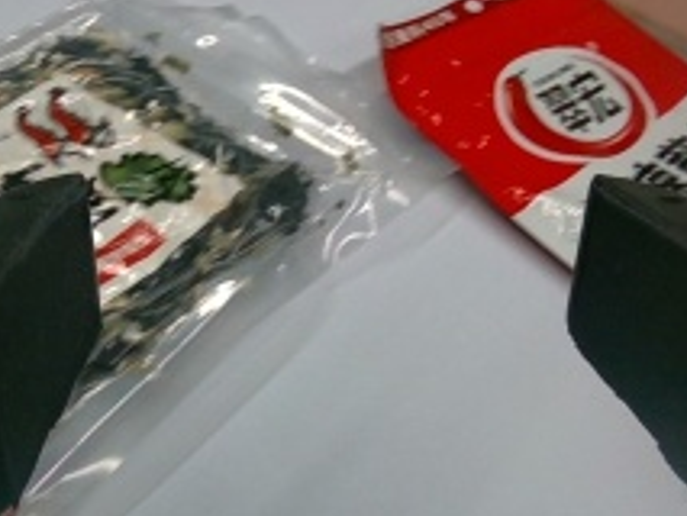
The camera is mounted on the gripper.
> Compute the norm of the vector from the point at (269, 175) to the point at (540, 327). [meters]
0.110
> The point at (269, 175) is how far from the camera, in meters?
0.255
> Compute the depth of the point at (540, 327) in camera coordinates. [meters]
0.251
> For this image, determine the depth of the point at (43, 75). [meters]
0.276
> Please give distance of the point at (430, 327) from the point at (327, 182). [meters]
0.064
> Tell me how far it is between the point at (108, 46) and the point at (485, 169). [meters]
0.166
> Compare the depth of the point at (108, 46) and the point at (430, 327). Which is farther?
point at (108, 46)
